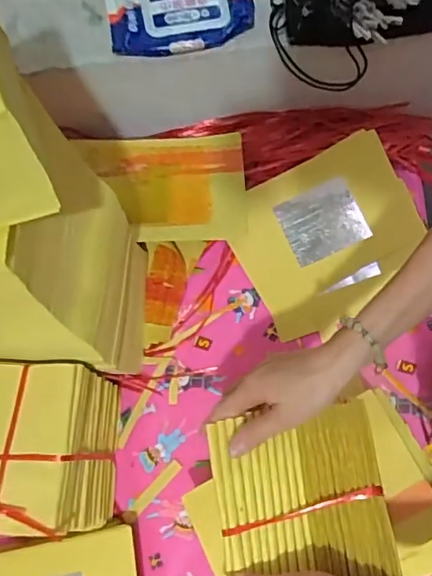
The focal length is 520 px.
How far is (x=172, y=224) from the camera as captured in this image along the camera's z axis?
0.704 metres

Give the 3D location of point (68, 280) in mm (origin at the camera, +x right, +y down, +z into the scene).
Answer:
(-129, -3, 513)

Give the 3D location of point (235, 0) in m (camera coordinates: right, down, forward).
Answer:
(0.032, -0.335, 0.660)

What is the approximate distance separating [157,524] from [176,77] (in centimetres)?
54.2

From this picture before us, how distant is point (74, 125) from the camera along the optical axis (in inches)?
30.89

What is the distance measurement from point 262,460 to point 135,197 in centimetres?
41.3

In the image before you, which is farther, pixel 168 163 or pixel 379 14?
pixel 168 163

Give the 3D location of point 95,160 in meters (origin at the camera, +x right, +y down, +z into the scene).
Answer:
(-0.148, -0.162, 0.751)

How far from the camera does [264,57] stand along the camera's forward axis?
65.2cm

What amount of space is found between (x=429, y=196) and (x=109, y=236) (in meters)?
0.412

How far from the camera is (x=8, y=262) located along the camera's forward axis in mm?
425

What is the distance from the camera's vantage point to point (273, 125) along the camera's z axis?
0.736 meters

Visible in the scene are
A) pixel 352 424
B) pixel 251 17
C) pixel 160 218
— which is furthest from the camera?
pixel 160 218

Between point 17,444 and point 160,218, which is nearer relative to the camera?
point 17,444

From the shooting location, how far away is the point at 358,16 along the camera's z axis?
0.590m

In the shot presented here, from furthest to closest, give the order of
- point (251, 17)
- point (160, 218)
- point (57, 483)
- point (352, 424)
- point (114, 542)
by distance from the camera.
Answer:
point (160, 218) > point (251, 17) > point (114, 542) > point (57, 483) > point (352, 424)

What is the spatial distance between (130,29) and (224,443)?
0.493 m

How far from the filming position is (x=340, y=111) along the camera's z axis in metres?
0.710

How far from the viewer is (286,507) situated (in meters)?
0.417

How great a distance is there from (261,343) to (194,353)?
3.34 inches

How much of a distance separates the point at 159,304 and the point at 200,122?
0.264 meters

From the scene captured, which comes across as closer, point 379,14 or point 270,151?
point 379,14

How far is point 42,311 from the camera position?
1.565 ft
